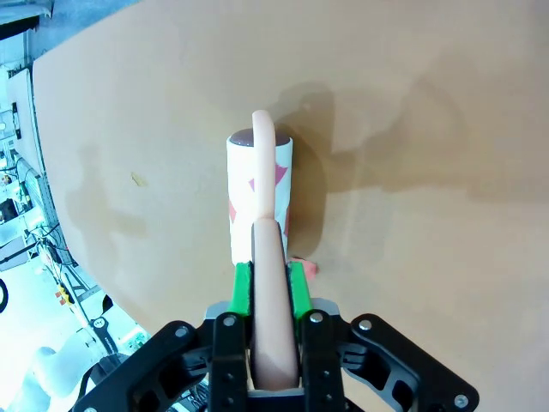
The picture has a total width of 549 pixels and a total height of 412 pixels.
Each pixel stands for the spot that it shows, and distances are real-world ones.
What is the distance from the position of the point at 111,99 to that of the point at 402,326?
0.421m

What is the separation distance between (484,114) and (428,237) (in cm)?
8.3

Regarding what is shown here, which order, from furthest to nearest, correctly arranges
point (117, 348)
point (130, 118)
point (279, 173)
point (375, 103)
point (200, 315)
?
1. point (117, 348)
2. point (200, 315)
3. point (130, 118)
4. point (279, 173)
5. point (375, 103)

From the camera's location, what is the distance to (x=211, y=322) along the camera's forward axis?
0.110 meters

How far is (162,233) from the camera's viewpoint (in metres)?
0.384

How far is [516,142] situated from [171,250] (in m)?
0.376

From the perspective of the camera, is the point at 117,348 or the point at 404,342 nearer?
the point at 404,342

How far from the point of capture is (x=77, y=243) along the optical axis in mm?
714

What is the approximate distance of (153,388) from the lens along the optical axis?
0.085 metres

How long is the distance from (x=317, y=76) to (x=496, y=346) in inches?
8.86

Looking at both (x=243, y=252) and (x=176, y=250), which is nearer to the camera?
(x=243, y=252)

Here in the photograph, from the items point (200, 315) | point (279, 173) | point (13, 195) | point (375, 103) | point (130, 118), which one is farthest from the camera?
point (13, 195)

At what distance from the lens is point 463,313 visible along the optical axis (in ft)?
0.583

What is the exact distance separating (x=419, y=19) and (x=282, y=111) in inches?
4.45

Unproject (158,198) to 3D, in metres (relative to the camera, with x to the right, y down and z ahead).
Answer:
(-0.142, -0.017, 0.359)

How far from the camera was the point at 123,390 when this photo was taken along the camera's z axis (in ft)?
0.244

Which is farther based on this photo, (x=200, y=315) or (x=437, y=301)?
(x=200, y=315)

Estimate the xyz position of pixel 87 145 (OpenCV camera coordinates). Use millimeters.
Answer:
(-324, -115, 458)

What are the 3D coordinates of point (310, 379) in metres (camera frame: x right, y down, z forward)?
(0.010, 0.047, 0.079)

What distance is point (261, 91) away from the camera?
0.713ft

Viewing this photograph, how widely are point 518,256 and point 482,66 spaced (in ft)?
0.362

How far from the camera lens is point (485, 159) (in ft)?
0.464

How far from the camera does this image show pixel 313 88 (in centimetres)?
19.2
